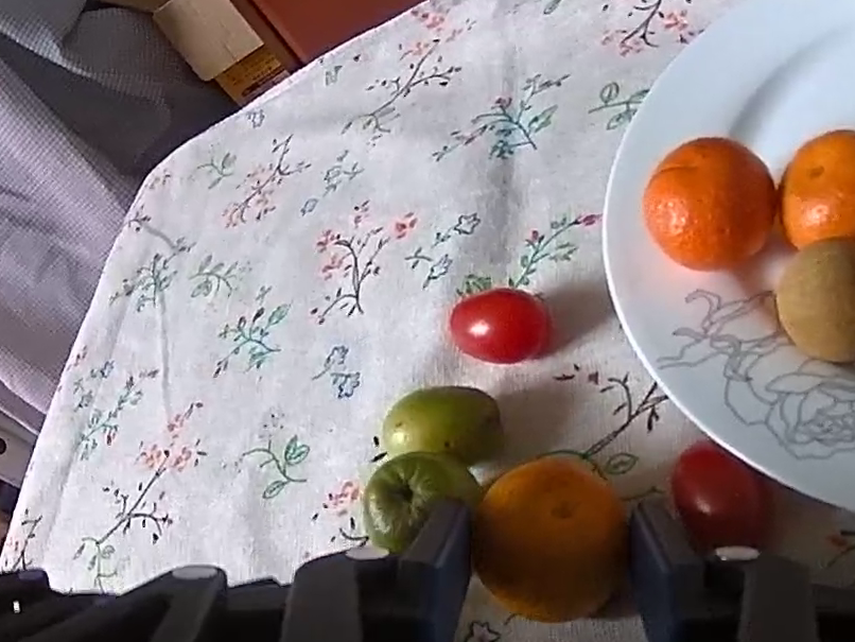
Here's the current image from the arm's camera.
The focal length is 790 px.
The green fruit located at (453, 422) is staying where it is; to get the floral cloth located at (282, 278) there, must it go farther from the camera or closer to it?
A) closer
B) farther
A
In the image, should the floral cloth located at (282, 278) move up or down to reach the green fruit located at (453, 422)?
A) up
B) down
B
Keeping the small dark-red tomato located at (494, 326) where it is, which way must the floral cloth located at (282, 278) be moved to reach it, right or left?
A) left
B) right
B
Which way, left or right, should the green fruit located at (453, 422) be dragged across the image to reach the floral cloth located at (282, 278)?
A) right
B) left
B
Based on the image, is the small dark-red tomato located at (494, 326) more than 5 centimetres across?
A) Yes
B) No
B
